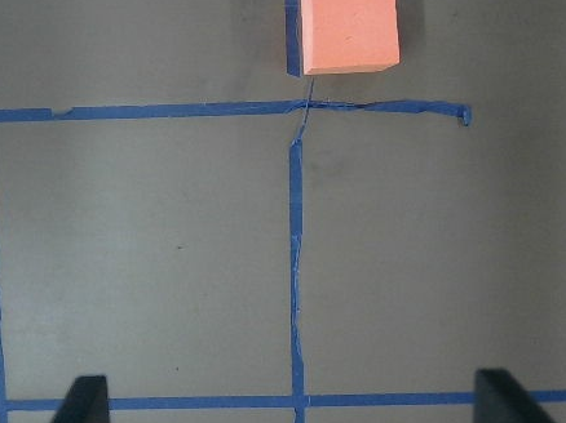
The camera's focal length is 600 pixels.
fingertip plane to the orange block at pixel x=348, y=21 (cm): 25
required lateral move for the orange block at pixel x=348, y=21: right
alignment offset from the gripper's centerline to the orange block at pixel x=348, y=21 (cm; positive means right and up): 6, 13
